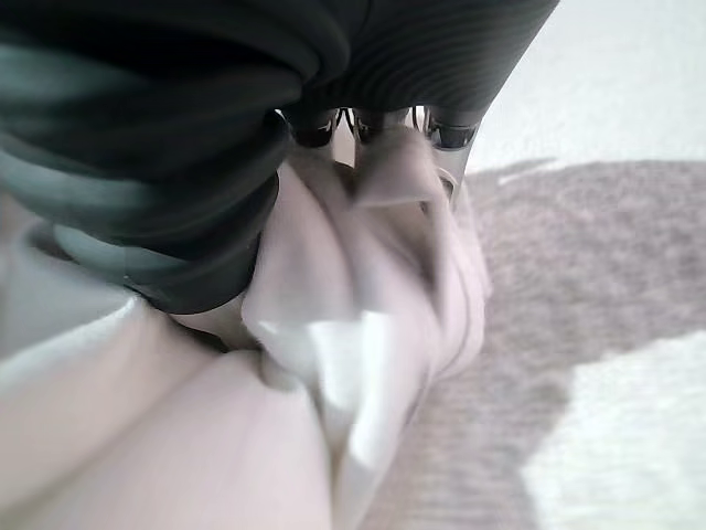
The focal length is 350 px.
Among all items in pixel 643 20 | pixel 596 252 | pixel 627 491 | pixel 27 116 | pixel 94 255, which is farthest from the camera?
pixel 643 20

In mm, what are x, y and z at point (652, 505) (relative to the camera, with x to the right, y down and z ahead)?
(86, 61, 92)

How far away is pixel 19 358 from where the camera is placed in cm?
7.4

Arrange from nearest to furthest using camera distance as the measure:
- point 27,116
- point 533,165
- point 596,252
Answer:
point 27,116 < point 596,252 < point 533,165

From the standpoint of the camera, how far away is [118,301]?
7.7cm

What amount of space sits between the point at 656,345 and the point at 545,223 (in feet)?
0.207

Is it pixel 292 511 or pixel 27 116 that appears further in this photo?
pixel 292 511

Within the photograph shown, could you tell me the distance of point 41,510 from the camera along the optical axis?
0.219 feet

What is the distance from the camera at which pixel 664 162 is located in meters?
0.157

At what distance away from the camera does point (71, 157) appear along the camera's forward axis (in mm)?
49

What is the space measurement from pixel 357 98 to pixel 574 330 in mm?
106

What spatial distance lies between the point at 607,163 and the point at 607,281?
7.3 centimetres

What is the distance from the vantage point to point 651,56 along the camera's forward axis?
21.7 cm

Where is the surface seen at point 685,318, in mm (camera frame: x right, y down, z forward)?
(116, 13, 114)

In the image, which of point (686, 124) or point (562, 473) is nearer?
point (562, 473)

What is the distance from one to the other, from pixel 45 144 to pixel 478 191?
0.178m

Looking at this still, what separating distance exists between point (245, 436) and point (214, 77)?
2.85 inches

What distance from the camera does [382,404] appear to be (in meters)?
0.082

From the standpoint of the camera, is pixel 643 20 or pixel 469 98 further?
pixel 643 20

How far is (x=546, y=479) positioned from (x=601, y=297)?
0.067 metres

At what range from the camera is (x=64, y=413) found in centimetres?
7.2

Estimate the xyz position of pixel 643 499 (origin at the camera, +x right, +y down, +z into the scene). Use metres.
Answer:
(0.084, 0.060, 0.093)

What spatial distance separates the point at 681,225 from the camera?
0.134 m
